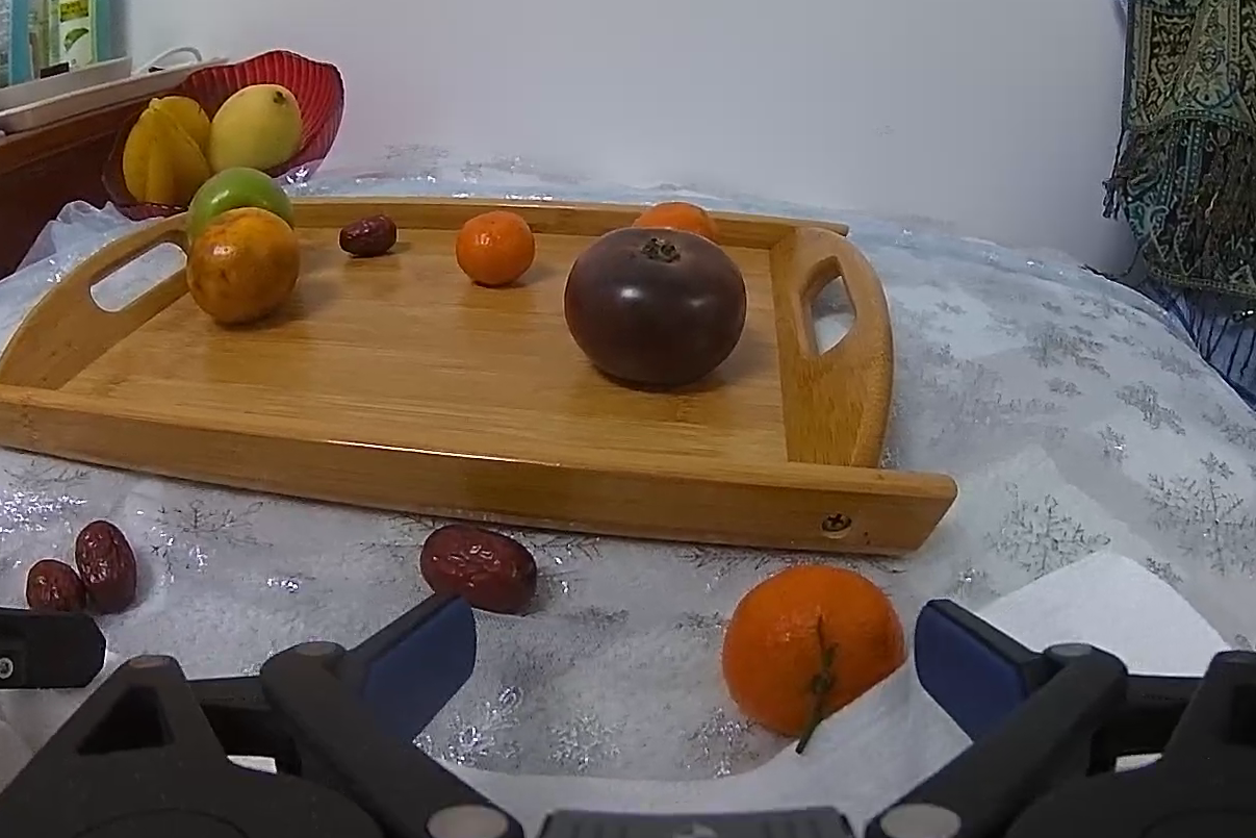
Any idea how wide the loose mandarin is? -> Around 0.040 metres.
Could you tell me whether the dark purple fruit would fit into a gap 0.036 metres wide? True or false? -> False.
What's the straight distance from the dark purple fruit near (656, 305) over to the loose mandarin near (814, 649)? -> Around 0.140 metres.
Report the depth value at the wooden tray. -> Around 0.203 metres.
